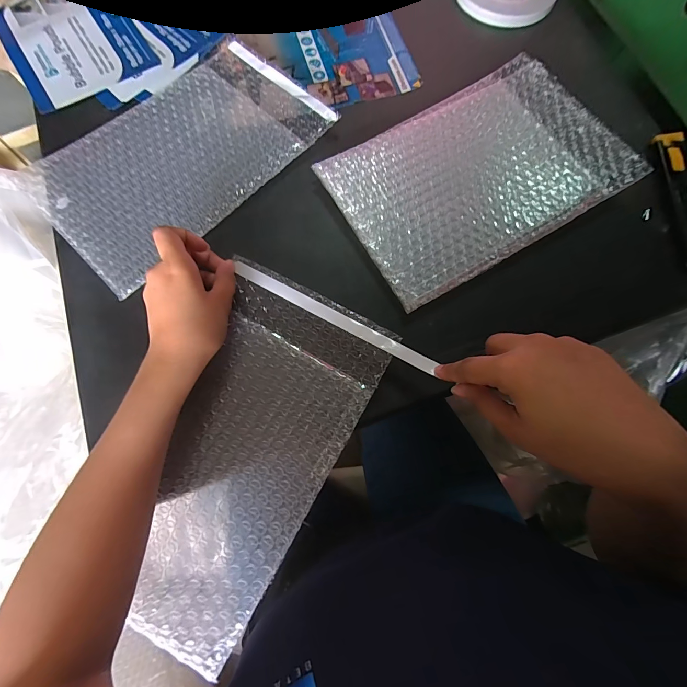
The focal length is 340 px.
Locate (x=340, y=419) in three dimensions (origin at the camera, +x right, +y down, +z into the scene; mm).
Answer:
(-3, 67, 296)

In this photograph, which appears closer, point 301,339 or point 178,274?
point 178,274

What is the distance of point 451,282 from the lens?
32.5 cm

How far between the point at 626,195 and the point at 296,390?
1.336ft

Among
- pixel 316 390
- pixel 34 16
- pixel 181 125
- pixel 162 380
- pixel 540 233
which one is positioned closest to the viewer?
pixel 162 380

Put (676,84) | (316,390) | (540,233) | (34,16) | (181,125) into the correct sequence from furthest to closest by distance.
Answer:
(676,84) > (34,16) > (181,125) > (540,233) > (316,390)

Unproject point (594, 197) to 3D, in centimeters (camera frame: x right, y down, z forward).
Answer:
(25.7, -15.0, 34.6)

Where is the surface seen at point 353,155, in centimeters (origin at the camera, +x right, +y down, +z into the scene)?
(1.1, -20.0, 35.9)

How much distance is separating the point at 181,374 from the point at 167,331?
3.6 cm

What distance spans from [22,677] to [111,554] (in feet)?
0.20

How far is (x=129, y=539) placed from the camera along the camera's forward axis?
0.782 ft

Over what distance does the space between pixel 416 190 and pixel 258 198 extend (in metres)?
0.17

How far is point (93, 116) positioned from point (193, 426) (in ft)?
1.24

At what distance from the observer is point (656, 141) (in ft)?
1.24

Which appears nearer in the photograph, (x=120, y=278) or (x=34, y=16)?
(x=120, y=278)

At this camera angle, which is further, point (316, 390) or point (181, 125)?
point (181, 125)

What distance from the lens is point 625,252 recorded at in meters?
0.35

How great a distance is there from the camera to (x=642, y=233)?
356 millimetres

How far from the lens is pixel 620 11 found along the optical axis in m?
0.52

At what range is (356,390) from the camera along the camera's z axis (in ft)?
0.98

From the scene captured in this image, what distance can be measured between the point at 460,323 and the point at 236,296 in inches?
9.22

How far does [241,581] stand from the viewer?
270 mm

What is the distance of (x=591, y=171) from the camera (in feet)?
1.18
